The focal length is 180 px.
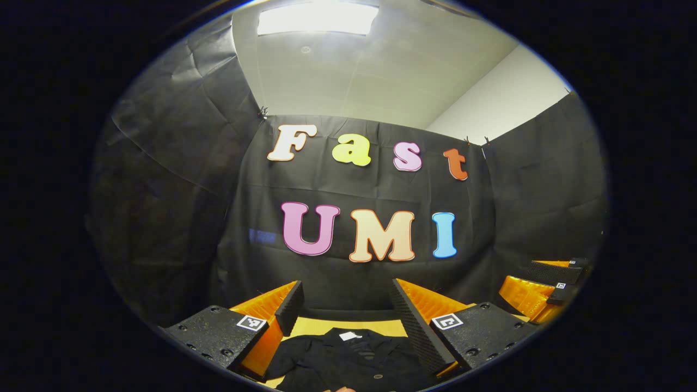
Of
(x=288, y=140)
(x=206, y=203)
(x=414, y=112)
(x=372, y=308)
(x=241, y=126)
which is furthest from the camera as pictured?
(x=414, y=112)

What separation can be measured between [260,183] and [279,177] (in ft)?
0.436

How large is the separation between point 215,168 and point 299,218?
529 mm

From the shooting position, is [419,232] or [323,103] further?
[323,103]

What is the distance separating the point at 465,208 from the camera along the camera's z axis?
32.39 inches

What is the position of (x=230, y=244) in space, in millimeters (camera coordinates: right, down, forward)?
(-652, 288, 758)

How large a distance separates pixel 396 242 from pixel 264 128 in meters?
1.180

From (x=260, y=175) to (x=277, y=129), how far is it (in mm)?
392

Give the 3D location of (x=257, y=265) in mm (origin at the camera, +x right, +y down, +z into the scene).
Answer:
(-494, 417, 776)

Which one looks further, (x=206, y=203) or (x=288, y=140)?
(x=288, y=140)

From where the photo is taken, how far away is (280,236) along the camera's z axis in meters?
0.827

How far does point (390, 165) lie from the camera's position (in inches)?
37.08

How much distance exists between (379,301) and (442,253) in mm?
426

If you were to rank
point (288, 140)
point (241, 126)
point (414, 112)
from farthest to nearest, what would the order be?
point (414, 112)
point (288, 140)
point (241, 126)

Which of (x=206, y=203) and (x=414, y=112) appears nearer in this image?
(x=206, y=203)

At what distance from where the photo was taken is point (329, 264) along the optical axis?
76.8 centimetres

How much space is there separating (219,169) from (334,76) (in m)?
1.791

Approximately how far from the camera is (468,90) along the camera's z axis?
126.3 centimetres

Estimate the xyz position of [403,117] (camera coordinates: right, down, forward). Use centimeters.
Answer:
(77.9, -130.4, 212.0)

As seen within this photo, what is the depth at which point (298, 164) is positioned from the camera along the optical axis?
0.951 meters

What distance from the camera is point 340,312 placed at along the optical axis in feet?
2.233

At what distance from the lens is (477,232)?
0.749 meters

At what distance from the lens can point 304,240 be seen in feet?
2.667
